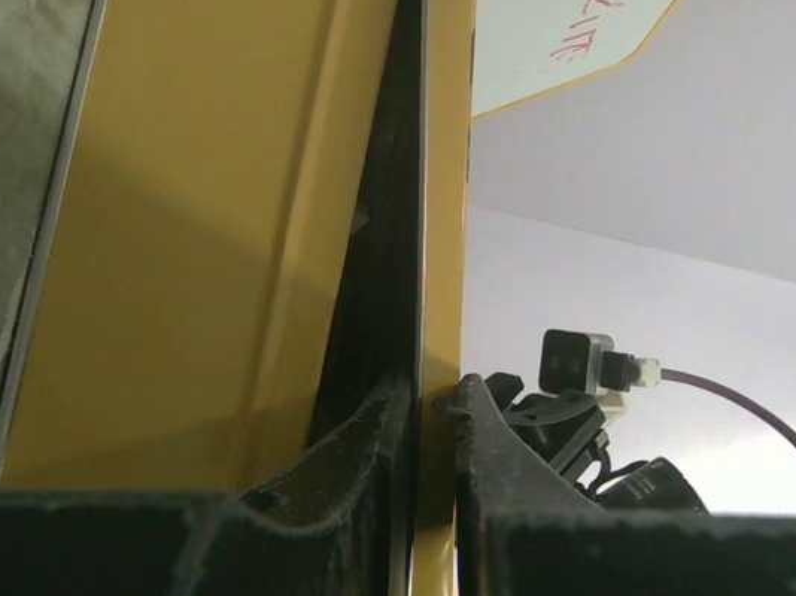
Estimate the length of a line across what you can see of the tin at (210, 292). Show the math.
Real span ≈ 8.4 cm
Edges: (19, 285), (460, 302)
Span in the image = √((460 − 19)² + (302 − 285)²) = 441 px
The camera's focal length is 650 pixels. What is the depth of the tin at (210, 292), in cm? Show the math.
Depth = focal length × real span ÷ span in the image = 650 × 8.4 ÷ 441 = 12.4 cm
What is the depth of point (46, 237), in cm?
12.2
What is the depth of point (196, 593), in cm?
3.1
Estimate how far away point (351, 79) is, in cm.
13.5
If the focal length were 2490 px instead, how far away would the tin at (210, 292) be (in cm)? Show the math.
Depth = focal length × real span ÷ span in the image = 2490 × 8.4 ÷ 441 = 47.4 cm
